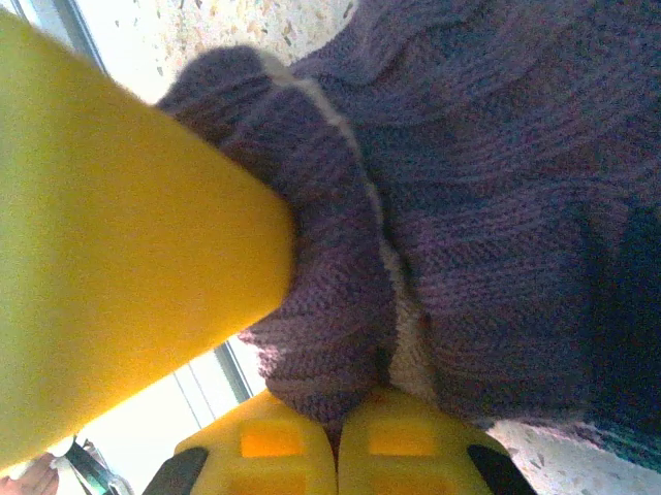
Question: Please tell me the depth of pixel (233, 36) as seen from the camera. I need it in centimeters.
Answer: 10.0 cm.

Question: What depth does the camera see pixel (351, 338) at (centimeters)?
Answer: 6.8 cm.

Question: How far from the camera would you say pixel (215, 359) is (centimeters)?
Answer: 19.3 cm.

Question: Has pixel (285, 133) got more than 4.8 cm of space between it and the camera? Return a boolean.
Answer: True

